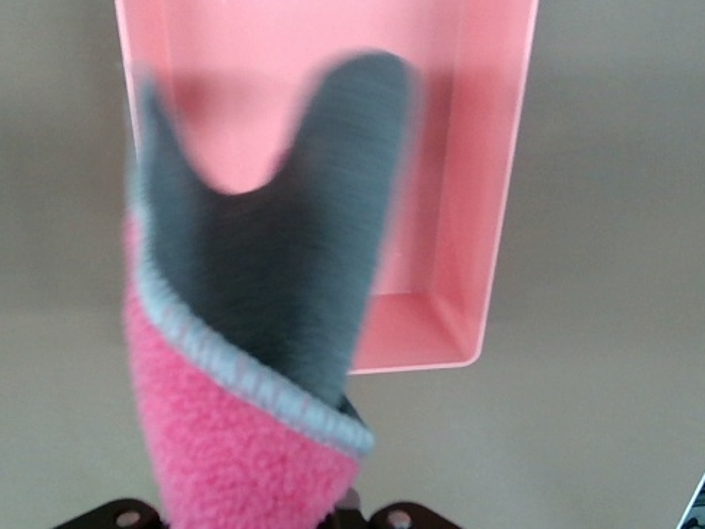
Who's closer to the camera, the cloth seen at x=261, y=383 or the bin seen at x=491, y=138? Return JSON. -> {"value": "cloth"}
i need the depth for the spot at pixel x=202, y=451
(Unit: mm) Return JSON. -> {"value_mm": 97}
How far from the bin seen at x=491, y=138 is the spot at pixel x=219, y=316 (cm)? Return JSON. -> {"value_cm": 29.9}
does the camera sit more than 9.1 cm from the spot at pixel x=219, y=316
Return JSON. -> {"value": true}
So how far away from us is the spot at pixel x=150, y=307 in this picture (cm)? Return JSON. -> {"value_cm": 11.1}
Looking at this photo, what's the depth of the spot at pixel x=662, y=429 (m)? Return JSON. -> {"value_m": 0.680}
